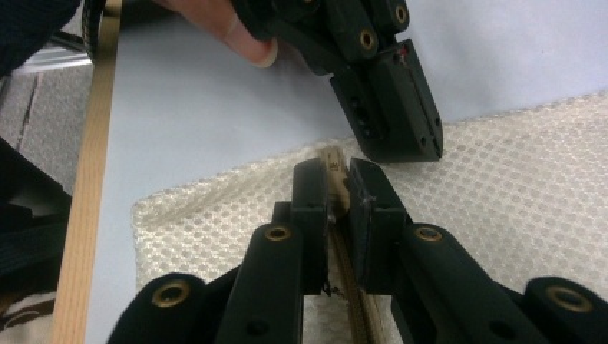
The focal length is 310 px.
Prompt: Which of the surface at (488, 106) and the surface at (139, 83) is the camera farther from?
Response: the surface at (139, 83)

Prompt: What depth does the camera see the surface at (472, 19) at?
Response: around 154 mm

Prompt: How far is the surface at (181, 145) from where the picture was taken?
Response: around 135 mm

